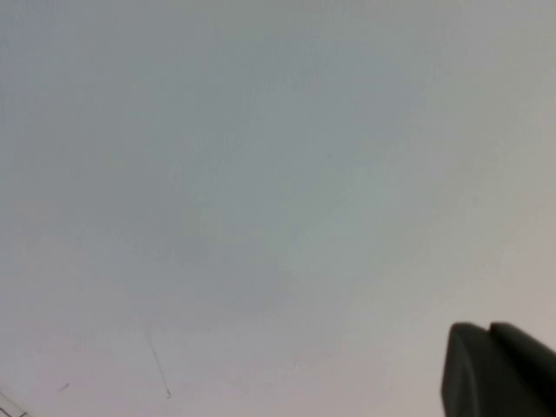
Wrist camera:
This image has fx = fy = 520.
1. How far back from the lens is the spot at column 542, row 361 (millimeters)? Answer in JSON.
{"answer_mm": 93}
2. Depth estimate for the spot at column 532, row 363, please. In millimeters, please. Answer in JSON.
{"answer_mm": 92}
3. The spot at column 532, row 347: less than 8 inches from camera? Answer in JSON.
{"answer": true}
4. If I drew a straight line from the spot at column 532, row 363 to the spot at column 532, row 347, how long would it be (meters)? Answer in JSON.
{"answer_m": 0.01}
